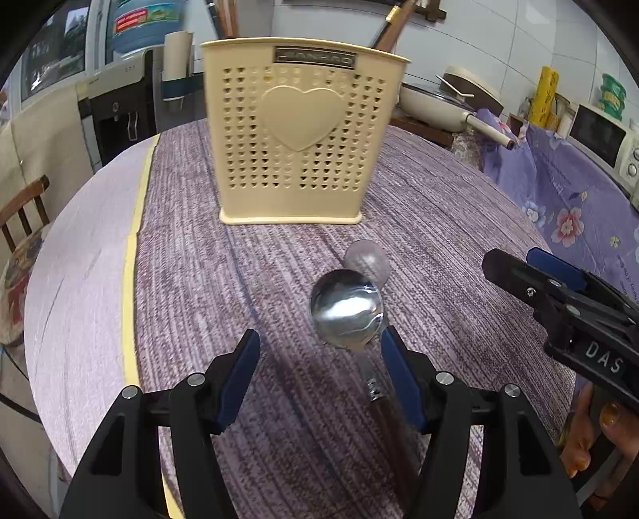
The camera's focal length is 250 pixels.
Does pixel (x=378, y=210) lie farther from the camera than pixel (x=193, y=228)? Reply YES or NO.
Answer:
YES
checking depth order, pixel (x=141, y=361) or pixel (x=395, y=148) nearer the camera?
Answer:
pixel (x=141, y=361)
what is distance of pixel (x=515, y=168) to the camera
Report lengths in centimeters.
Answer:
61.6cm
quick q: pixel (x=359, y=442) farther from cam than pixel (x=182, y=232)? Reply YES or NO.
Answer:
NO
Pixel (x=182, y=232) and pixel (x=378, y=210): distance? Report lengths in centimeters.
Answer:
19.4cm
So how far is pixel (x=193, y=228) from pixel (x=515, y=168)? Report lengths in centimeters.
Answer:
97.4cm
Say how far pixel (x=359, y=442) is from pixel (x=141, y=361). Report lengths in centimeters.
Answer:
13.5cm
